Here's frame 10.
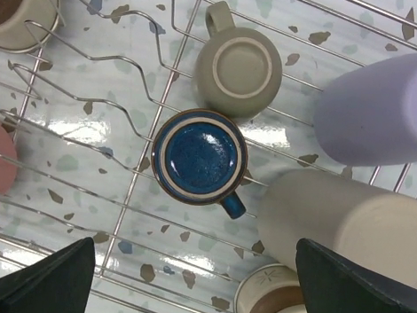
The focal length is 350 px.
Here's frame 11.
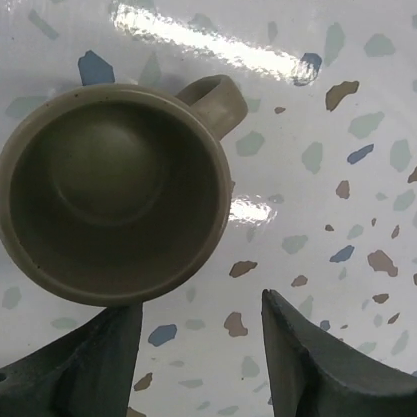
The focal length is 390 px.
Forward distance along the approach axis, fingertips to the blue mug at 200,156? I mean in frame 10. 78 mm.
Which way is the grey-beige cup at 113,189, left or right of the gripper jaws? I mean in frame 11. Left.
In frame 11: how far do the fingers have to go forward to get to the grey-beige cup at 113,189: 36 mm.
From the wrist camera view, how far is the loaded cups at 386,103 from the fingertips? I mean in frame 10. 141 mm.
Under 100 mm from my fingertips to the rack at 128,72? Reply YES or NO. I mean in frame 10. NO.
